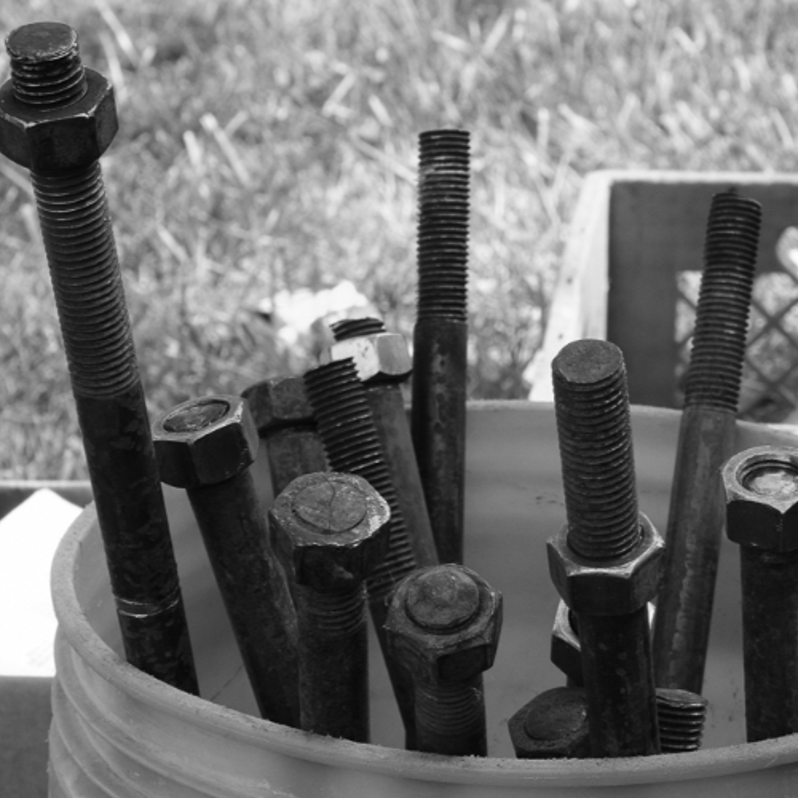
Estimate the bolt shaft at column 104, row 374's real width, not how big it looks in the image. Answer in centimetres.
2
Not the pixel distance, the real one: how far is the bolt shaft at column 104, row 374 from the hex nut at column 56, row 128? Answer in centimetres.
10
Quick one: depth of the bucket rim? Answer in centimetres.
73
